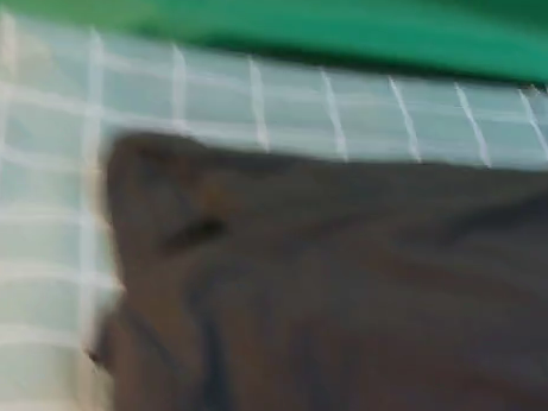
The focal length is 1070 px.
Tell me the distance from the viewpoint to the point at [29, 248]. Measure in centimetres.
54.6 cm.
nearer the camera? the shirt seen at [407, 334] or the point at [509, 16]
The shirt seen at [407, 334].
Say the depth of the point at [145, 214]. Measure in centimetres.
56.8 cm.
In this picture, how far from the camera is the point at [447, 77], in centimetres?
73.4 cm.
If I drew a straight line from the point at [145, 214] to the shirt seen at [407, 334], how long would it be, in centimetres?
15.1 cm.
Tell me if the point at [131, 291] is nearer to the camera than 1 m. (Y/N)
Y.
